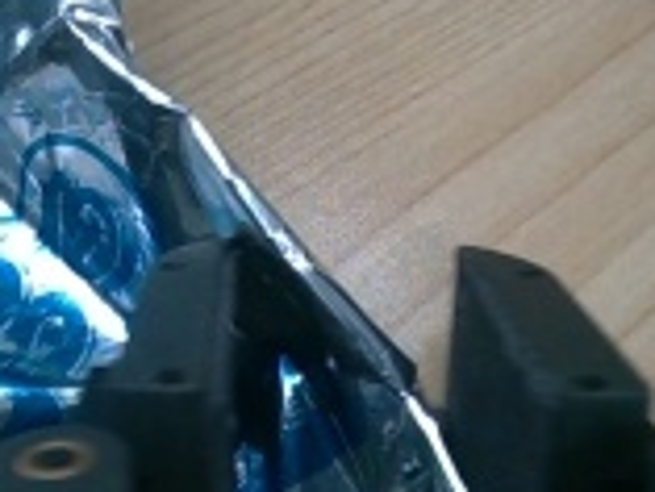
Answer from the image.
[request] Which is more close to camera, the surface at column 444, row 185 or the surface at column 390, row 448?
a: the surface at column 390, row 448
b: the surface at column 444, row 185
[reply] a: the surface at column 390, row 448
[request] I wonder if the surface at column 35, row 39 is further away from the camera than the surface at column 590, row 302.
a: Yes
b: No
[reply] b: No
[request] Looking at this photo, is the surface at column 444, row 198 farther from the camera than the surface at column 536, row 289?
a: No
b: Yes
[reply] b: Yes
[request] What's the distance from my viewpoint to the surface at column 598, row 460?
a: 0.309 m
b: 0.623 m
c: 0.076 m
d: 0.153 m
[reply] c: 0.076 m
